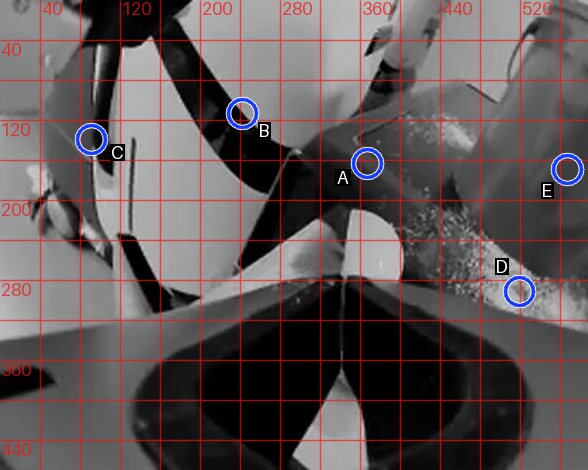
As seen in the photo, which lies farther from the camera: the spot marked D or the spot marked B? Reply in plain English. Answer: The spot marked B is further.
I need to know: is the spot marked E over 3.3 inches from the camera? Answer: yes
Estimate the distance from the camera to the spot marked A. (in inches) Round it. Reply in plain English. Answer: 9 inches or so.
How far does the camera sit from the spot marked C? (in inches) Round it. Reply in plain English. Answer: Around 22 inches.
